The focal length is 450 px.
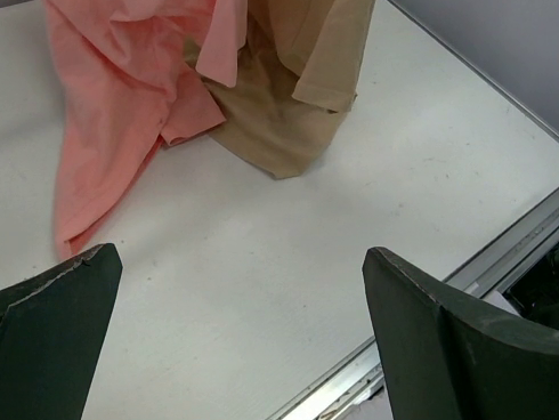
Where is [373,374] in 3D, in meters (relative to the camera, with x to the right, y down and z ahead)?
(0.101, 0.176, 0.486)

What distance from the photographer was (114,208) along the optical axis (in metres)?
0.53

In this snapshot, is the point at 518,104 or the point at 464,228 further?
the point at 518,104

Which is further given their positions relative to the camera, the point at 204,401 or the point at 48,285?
the point at 204,401

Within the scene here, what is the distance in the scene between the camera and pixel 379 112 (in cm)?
70.2

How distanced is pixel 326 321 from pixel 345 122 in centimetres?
30.9

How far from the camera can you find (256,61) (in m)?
0.68

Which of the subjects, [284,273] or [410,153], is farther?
[410,153]

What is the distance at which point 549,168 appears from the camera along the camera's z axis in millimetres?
710

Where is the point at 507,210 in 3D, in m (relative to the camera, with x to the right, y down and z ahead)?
(0.322, 0.001, 0.647)

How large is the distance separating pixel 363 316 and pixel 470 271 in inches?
6.59

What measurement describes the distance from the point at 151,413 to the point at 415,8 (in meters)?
0.87

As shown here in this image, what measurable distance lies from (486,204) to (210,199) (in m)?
0.39

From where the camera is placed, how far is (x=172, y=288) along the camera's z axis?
48.9 centimetres

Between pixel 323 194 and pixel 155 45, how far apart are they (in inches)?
11.19

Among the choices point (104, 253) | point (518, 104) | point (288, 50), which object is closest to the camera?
point (104, 253)

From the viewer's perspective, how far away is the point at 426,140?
2.256 ft

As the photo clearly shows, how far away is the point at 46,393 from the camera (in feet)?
0.32

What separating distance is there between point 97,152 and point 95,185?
1.58 inches

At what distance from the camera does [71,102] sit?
1.737 ft

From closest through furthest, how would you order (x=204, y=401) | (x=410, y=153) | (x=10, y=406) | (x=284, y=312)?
(x=10, y=406) → (x=204, y=401) → (x=284, y=312) → (x=410, y=153)

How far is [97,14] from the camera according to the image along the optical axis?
484 mm

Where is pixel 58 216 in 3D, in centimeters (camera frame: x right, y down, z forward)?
(-25.1, 0.7, 49.6)
